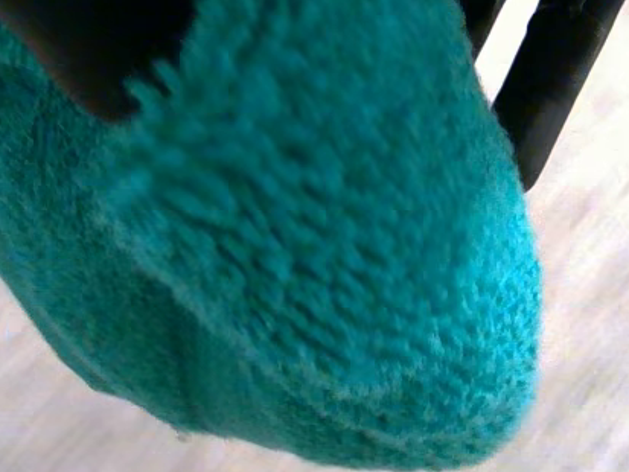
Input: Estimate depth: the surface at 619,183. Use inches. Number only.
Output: 23.3
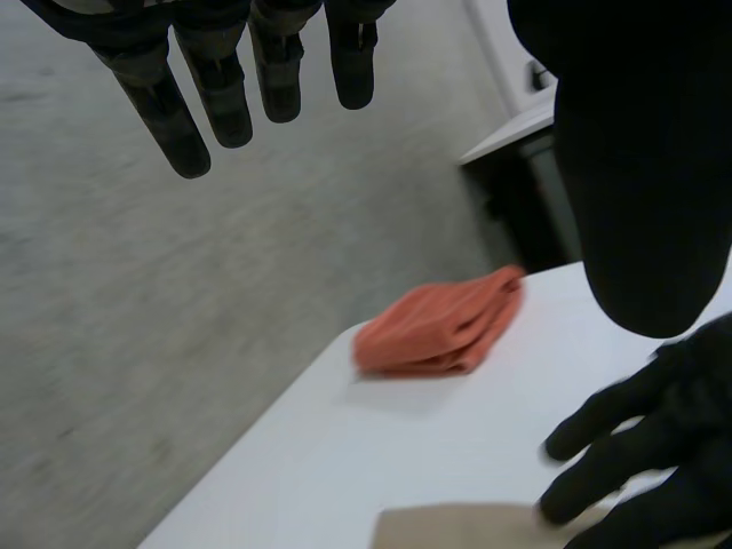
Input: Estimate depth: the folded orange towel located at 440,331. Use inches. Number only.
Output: 20.6
